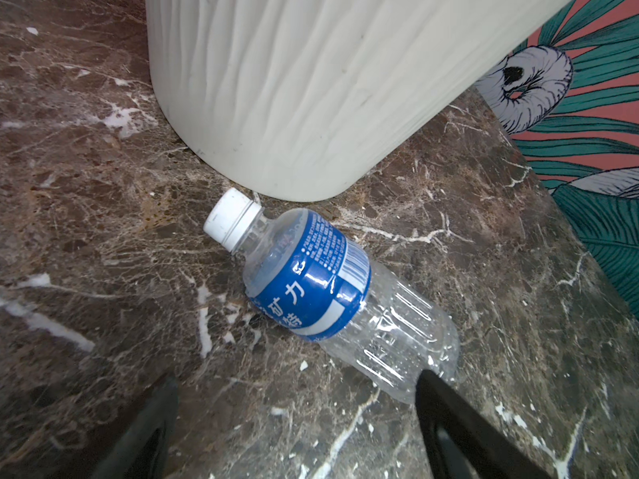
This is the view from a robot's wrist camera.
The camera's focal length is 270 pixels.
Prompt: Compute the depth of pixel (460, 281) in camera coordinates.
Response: Close to 11.9 in.

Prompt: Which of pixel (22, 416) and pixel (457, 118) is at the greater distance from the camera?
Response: Pixel (457, 118), I'd say.

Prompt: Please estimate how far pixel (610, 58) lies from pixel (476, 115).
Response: ~9.4 in

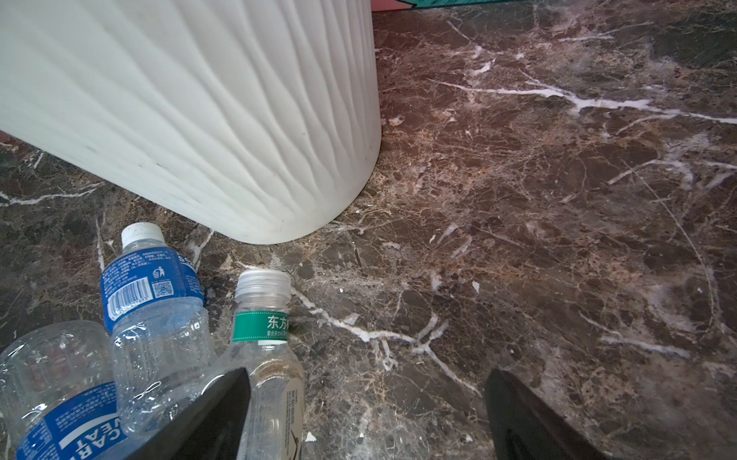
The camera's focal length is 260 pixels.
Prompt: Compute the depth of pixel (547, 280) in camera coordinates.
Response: Close to 7.6 in.

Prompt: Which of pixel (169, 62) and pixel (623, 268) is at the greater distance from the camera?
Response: Pixel (623, 268), I'd say.

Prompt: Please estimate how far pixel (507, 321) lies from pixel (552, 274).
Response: ~1.9 in

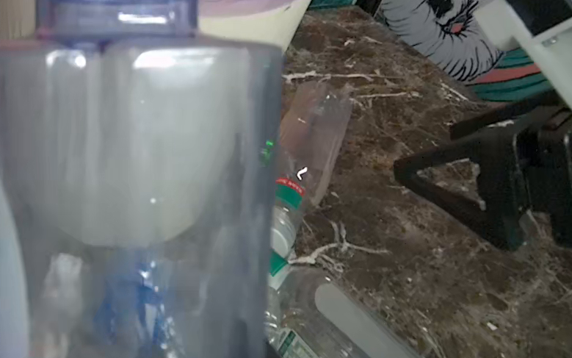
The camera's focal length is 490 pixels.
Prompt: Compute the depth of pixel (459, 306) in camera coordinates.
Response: Close to 21.5 in.

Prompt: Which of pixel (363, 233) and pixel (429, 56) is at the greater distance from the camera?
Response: Pixel (429, 56), I'd say.

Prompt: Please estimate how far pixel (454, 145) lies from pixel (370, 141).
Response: ~12.0 in

